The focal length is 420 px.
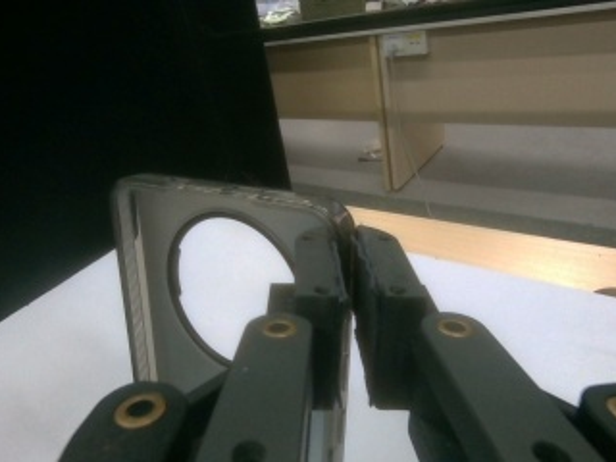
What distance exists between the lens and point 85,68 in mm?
1190

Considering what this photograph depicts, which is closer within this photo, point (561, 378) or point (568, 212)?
point (561, 378)

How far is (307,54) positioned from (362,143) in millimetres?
714

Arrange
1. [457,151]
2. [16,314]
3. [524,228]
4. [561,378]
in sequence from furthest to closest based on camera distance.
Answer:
1. [457,151]
2. [524,228]
3. [16,314]
4. [561,378]

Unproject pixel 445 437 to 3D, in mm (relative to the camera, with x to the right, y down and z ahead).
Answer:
(20, 30, 60)

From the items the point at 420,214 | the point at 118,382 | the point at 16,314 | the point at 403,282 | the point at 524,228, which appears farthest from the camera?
the point at 420,214

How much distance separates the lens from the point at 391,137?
1.815m

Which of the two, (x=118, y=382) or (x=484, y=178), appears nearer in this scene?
(x=118, y=382)

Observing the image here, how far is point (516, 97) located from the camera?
1.467 meters

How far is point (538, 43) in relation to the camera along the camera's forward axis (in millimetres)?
1340

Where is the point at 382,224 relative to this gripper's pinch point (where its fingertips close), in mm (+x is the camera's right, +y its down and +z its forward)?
(84, -15, 407)

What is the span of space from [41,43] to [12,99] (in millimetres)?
175

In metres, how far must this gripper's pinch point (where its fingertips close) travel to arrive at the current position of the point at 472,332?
0.049

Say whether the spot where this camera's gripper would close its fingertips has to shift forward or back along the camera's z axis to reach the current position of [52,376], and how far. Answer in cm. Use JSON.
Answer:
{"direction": "forward", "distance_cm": 26.0}

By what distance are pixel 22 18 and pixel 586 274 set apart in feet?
4.319

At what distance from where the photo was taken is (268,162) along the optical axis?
1591 millimetres

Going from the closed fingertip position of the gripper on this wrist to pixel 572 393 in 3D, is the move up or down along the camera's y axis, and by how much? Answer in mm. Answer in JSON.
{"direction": "down", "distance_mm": 97}

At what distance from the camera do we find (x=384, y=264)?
8.8 centimetres

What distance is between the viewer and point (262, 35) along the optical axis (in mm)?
1316

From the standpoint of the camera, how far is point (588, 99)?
1348 mm

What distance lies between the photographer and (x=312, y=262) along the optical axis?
0.089 meters

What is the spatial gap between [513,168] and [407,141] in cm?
52.1

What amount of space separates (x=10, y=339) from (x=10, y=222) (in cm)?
80.2

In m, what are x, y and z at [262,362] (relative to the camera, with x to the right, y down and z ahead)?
(-0.006, 0.019, 0.060)

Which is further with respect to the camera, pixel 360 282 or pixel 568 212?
pixel 568 212

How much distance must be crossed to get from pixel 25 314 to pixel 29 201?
0.787m

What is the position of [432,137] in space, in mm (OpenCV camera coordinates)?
(631, -475, 2136)
